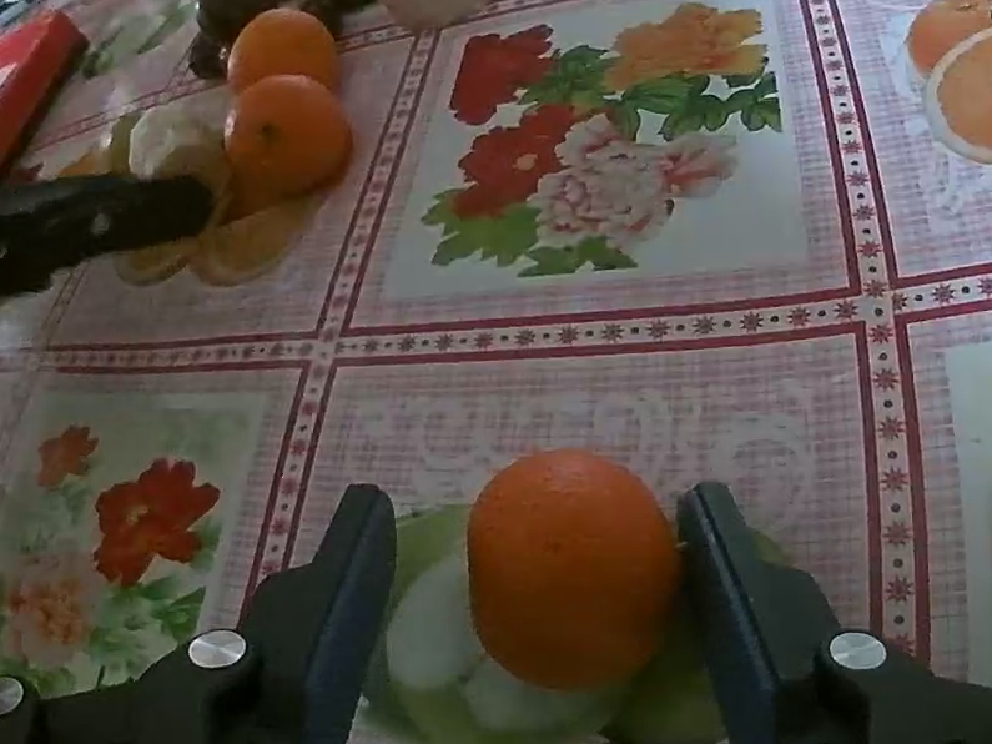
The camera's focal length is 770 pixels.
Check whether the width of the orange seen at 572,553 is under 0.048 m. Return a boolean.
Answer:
True
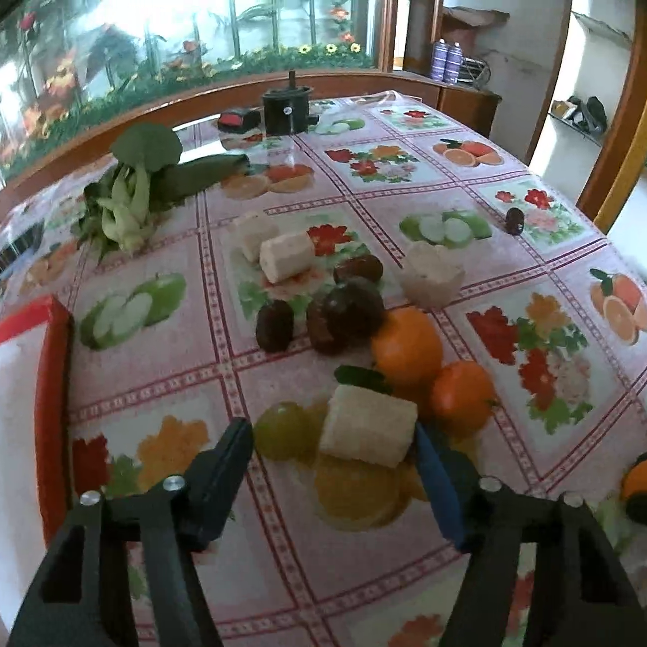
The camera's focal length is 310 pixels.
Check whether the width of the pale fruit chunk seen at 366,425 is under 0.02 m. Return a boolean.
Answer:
False
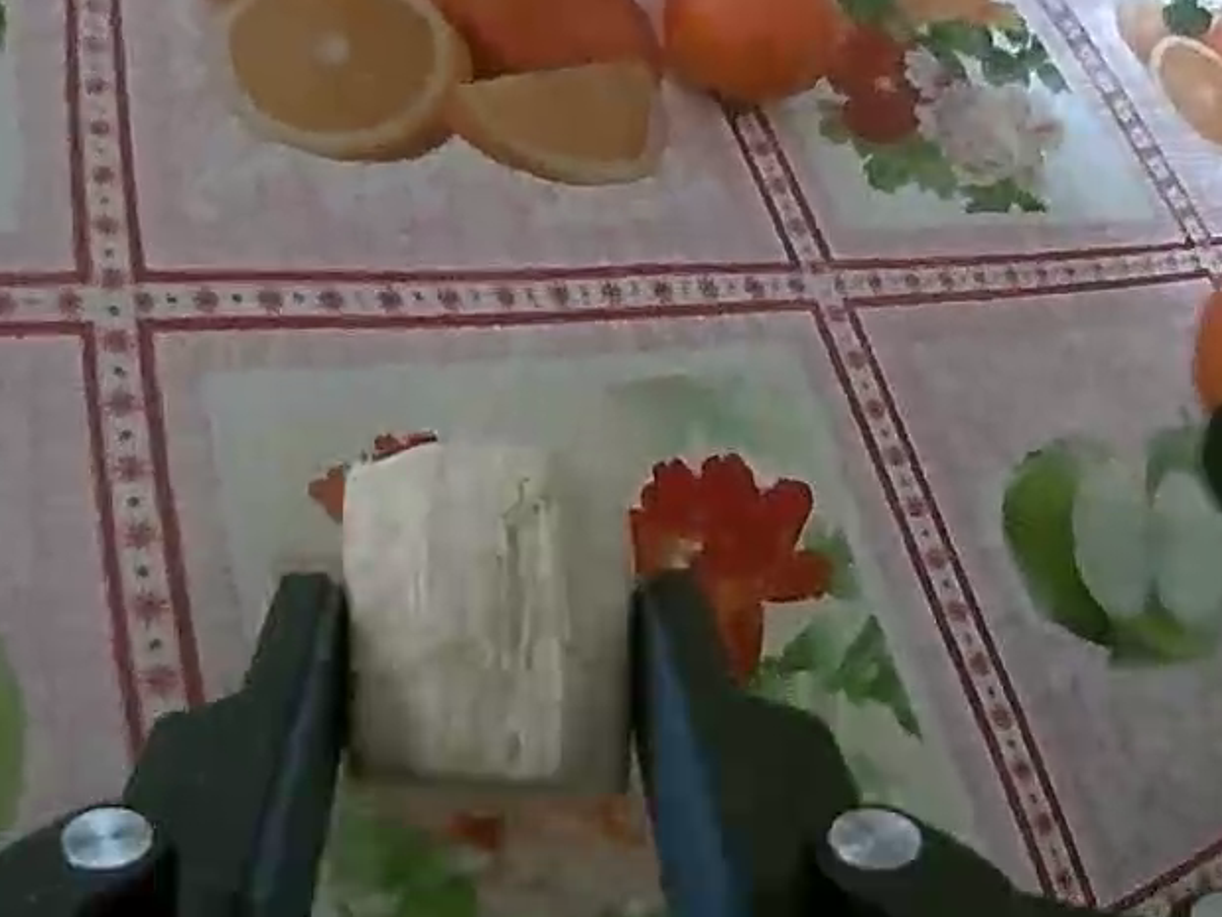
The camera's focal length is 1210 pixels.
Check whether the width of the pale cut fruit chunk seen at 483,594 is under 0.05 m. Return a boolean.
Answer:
True
